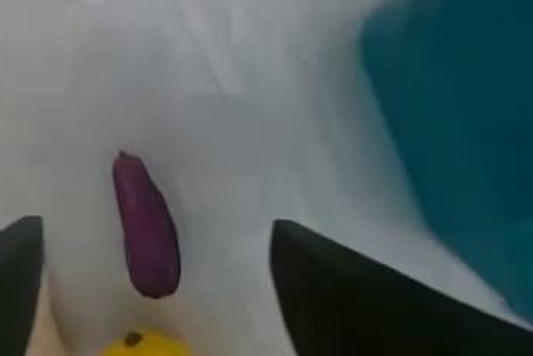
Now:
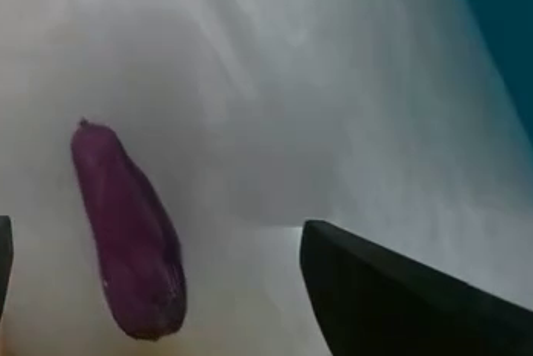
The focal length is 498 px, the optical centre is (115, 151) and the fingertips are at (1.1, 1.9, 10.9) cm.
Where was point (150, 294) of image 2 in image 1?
[158, 269]
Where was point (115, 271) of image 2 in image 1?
[135, 252]
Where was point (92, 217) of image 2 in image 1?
[123, 215]
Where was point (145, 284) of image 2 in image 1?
[155, 263]
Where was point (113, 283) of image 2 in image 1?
[133, 260]
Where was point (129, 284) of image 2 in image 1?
[144, 262]
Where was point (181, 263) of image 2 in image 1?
[178, 246]
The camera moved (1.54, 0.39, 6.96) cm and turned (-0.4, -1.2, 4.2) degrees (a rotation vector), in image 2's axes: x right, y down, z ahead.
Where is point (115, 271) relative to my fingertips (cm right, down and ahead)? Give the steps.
In image 1: (135, 252)
Lens distortion: small
Without the rotation = (135, 252) rotated by (0.4, 1.2, -4.2) degrees = (153, 246)
Shift in x = 153 − 115 = 38 px
Pixels from centre = 153 − 115 = 38 px
Depth = (focal length × move right − pixels from centre × move ahead) / shift = (498 × 1.54 − 38 × 6.96) / 38 = (766.92 − 264.48) / 38 = 502.44 / 38 = 13.2 cm
Right of the camera = (x − centre x) × depth / focal length = (115 − 115) × 13.2 / 498 = 0.0 cm
Down from the camera = (y − centre y) × depth / focal length = (271 − 151) × 13.2 / 498 = 3.2 cm
From the fingertips = (right, down, depth) − fingertips = (0.0, 3.2, 13.2) − (1.1, 1.9, 10.9) = (-1.1, 1.3, 2.3) cm
Between the fingers? no
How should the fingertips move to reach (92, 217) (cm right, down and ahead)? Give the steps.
In image 1: (123, 215)
Lens distortion: small
Without the rotation = (123, 215) rotated by (0.4, 1.2, -4.2) degrees = (138, 210)
Shift in x = 138 − 92 = 46 px
Pixels from centre = 138 − 115 = 23 px
Depth = (focal length × move right − pixels from centre × move ahead) / shift = (498 × 1.54 − 23 × 6.96) / 46 = (766.92 − 160.08) / 46 = 606.84 / 46 = 13.2 cm
Right of the camera = (x − centre x) × depth / focal length = (92 − 115) × 13.2 / 498 = -0.6 cm
Down from the camera = (y − centre y) × depth / focal length = (217 − 151) × 13.2 / 498 = 1.7 cm
From the fingertips = (right, down, depth) − fingertips = (-0.6, 1.7, 13.2) − (1.1, 1.9, 10.9) = (-1.7, -0.2, 2.3) cm
Between the fingers? no
